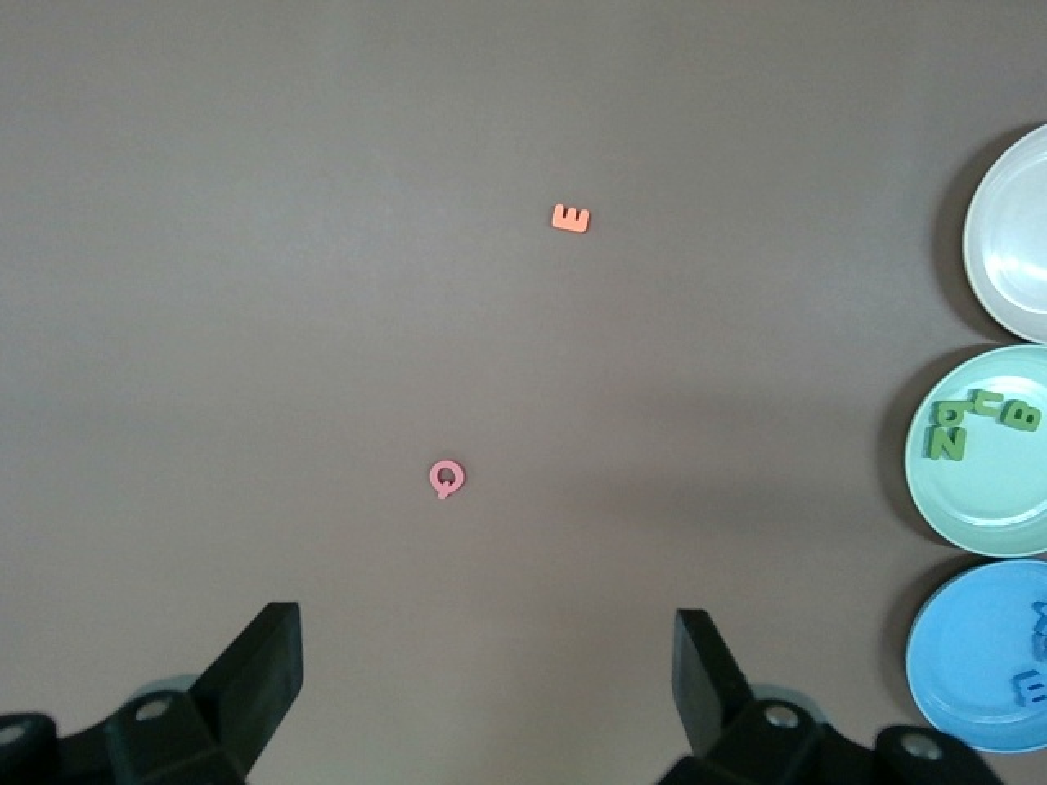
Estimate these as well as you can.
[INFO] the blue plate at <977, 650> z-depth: 625 mm
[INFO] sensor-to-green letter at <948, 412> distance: 586 mm
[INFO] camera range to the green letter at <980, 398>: 584 mm
